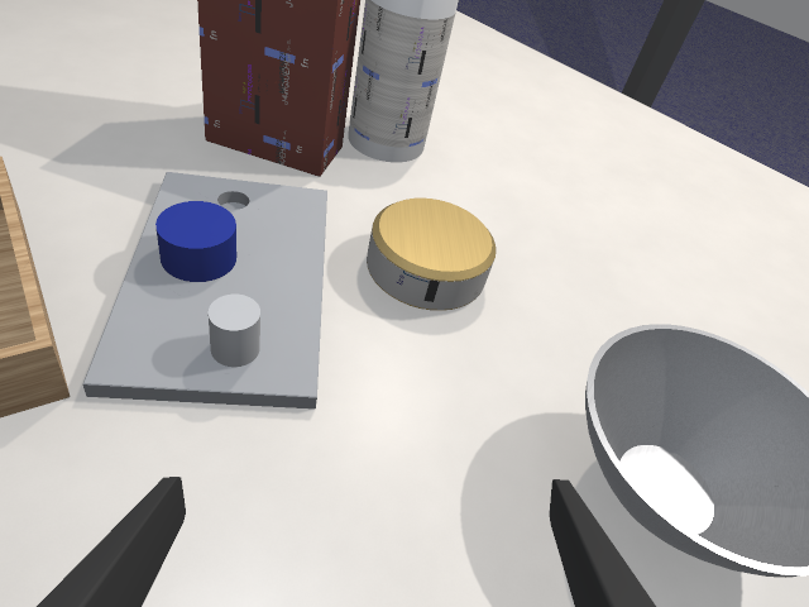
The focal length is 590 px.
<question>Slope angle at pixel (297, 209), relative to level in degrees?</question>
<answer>0</answer>
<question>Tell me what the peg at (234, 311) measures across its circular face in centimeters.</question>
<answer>2.6</answer>
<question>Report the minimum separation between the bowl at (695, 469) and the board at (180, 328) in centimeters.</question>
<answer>13.7</answer>
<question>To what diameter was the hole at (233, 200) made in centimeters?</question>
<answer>2.2</answer>
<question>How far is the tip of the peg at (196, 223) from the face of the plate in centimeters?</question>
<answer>2.7</answer>
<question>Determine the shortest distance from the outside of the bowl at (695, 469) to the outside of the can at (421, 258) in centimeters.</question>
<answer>9.7</answer>
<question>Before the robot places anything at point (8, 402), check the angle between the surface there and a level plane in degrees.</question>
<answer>90</answer>
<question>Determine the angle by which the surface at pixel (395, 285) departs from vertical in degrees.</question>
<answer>0</answer>
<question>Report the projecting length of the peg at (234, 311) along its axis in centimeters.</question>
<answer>2.9</answer>
